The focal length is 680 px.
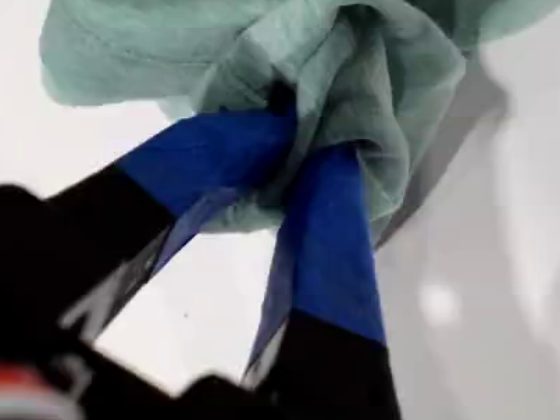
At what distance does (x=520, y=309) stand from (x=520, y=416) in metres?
0.042

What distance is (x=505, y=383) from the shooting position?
0.252 metres

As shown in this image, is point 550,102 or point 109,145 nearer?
point 550,102

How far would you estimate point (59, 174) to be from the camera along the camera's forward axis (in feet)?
1.063

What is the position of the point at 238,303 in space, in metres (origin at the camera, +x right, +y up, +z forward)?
(-0.018, -0.040, 0.297)

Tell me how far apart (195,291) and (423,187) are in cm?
11.5

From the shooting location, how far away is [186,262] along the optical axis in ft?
0.995

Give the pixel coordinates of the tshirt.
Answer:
[207,36]

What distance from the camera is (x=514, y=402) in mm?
252

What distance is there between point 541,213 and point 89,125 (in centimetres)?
19.4

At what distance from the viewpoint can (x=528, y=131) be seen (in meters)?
0.226

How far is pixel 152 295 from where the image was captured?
31.7cm

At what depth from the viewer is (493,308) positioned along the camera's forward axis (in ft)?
0.809

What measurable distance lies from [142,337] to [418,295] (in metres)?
0.137

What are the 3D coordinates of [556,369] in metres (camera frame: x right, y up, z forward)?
(0.095, -0.055, 0.239)

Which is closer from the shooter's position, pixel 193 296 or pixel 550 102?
pixel 550 102

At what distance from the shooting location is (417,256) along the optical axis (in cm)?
25.6
